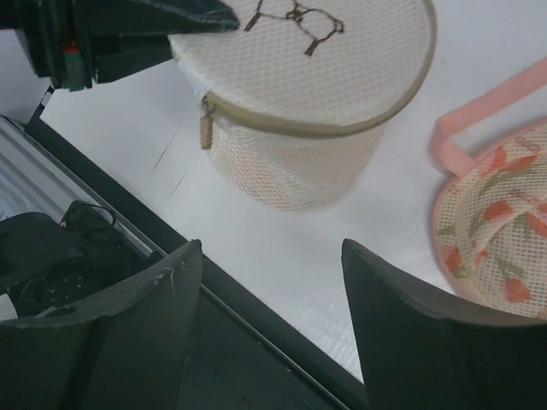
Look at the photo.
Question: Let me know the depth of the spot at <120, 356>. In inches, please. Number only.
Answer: 2.8

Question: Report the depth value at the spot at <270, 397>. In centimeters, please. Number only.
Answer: 34.3

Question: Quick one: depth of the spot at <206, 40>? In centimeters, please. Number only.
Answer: 17.0

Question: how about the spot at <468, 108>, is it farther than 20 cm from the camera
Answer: Yes.

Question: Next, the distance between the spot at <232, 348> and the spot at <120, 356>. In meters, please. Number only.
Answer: 0.312

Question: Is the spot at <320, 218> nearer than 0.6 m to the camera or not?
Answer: Yes.

